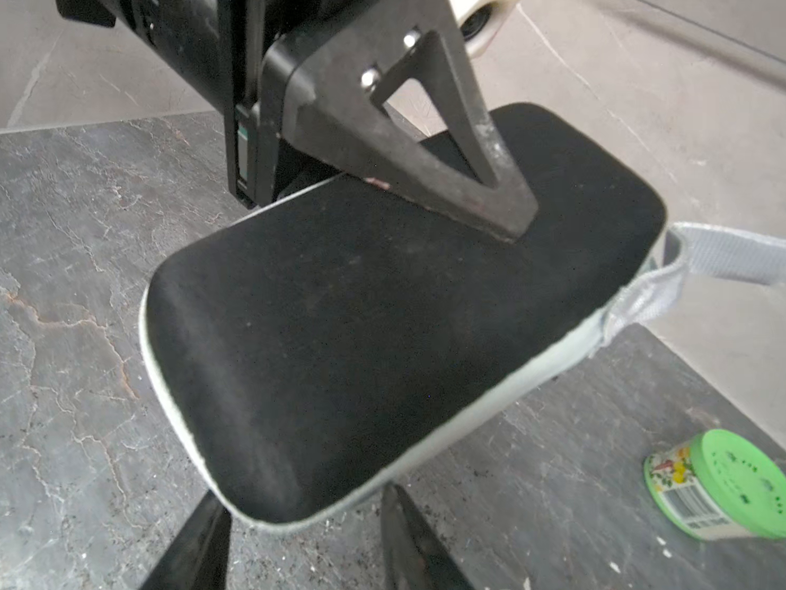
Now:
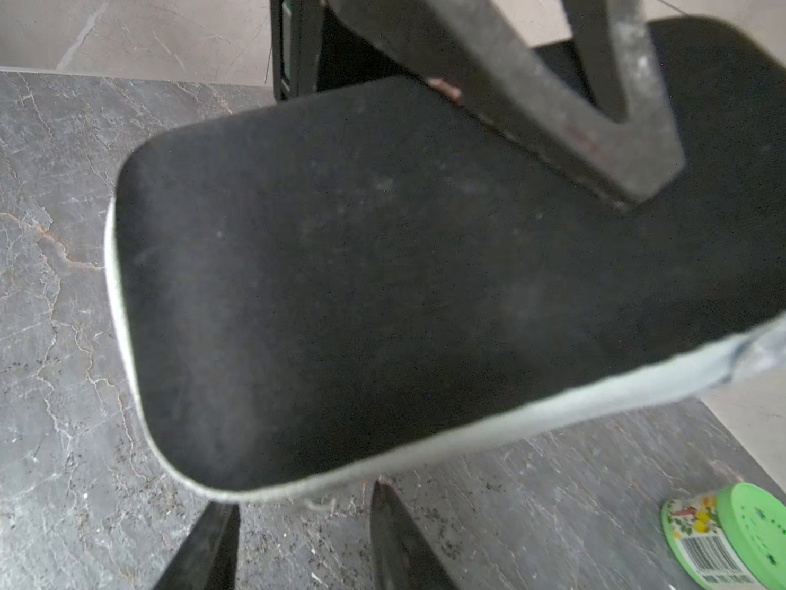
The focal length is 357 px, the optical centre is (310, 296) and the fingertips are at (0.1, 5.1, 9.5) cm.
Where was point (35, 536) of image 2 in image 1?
out of view
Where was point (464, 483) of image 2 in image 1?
[452, 474]
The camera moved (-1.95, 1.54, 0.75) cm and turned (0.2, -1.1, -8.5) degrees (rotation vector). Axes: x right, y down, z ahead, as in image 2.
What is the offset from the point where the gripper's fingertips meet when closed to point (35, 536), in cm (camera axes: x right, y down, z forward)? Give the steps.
In image 1: out of view, so can't triangulate
Depth ≈ 18.5 cm
Right of the camera ≈ -14.3 cm
Down from the camera ≈ 11.6 cm
Offset = (right, down, depth) − fingertips = (-14.3, 11.6, 18.5) − (0.1, 5.1, 9.5) = (-14.4, 6.5, 9.0) cm
Is that point where the fingertips would close? no
